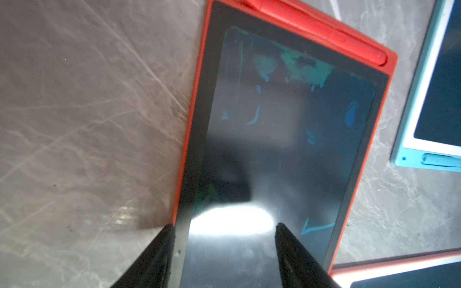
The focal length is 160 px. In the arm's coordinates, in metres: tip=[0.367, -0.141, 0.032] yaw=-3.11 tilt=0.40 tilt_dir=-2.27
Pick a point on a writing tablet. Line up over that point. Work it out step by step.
Writing tablet: at (288, 94)
Going straight down, the gripper lands at: (219, 216)
Error right in the image: about 0.046 m
Error up in the image: about 0.076 m
Image right, in the arm's axes = (cos(yaw), sin(yaw)) = (cos(-3.11), sin(-3.11)) = (-1.000, -0.032)
Image up, in the arm's axes = (-sin(yaw), cos(yaw)) = (0.032, -1.000)
Move = error right * image right + error up * image up = 0.046 * (-1.000, -0.032) + 0.076 * (0.032, -1.000) = (-0.044, -0.077) m
Target = tip + move = (0.367, -0.141) + (-0.044, -0.077) = (0.323, -0.218) m
Distance to move = sqrt((-0.044)^2 + (-0.077)^2) = 0.089 m
Already lined up (within 0.02 m)? 0.089 >= 0.02, so no
